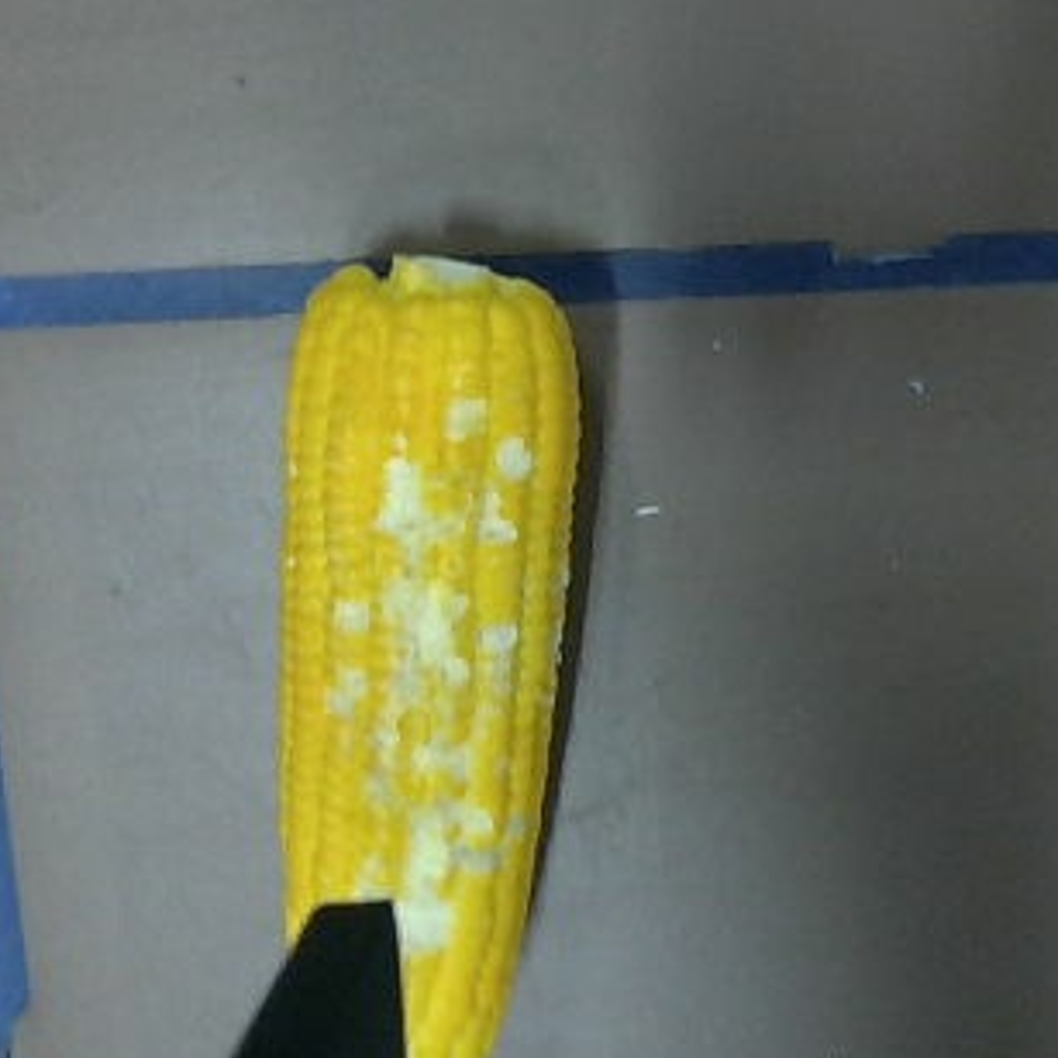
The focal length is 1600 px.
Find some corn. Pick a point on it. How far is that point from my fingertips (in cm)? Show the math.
Where the fingertips would meet: at (874, 934), depth ≈ 16.0 cm
Corn: at (439, 701), depth ≈ 27.0 cm
Forward = object depth - fingertip depth = 27.0 - 16.0 = 11.0 cm
Right of the fingertips ≈ -6.5 cm
Down from the fingertips ≈ 0.0 cm
Total distance = √(forward² + right² + down²) = √(11.0² + (-6.5)² + 0.0²) = 12.8 cm
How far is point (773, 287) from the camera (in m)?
0.308
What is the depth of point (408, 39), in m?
0.298
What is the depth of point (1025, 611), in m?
0.322
